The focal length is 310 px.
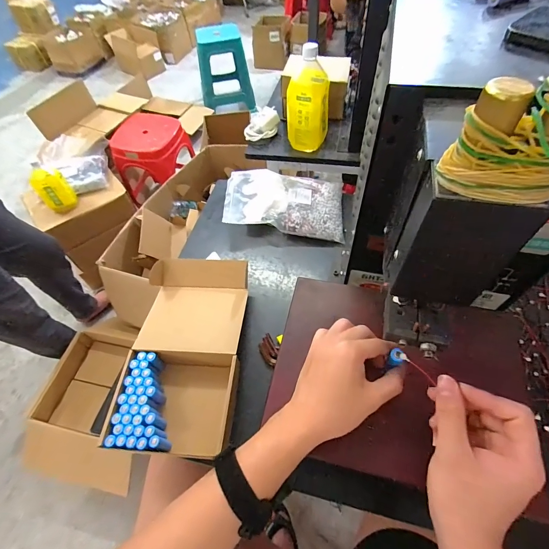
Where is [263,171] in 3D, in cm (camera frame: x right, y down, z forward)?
(-2.3, -22.5, 68.5)

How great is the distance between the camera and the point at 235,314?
1.700 ft

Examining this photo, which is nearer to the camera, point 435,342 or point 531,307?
point 435,342

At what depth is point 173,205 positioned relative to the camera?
3.986ft

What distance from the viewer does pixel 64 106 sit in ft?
5.134

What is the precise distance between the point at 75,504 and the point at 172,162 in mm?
1369

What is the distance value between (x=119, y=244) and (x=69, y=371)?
0.451 metres

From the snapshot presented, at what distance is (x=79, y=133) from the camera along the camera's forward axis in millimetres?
1405

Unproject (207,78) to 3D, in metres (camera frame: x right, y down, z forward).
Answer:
(-0.462, -1.347, 2.146)

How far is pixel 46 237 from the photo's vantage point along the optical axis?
1055 millimetres

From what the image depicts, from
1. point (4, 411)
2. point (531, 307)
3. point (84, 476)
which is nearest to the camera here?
point (531, 307)

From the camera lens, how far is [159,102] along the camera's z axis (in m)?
2.252

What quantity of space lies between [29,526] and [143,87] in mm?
2406

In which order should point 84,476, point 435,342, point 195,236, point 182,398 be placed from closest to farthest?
point 435,342
point 182,398
point 195,236
point 84,476

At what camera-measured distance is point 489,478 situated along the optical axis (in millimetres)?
241

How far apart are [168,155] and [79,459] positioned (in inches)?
48.86

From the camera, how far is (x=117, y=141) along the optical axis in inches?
55.82

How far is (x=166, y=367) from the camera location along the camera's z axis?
1.611 feet

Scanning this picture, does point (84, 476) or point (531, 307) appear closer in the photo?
point (531, 307)

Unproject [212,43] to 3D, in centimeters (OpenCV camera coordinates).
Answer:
(-40.1, -148.0, 200.7)

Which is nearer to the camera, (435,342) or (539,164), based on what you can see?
(539,164)

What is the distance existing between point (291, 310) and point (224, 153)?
1.214m

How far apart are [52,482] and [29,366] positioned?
466 millimetres
